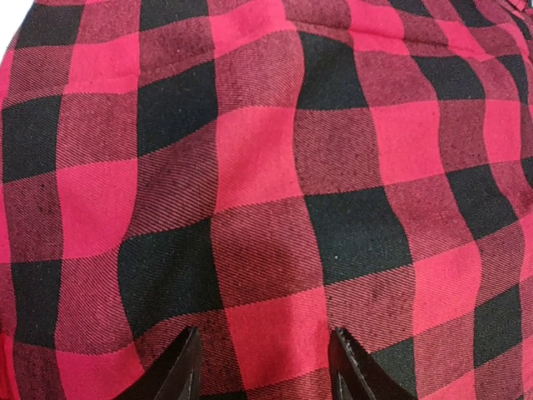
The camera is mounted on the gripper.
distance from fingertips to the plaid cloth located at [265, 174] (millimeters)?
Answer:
65
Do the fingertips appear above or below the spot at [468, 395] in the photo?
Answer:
above
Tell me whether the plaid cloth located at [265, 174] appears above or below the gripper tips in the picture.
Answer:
above
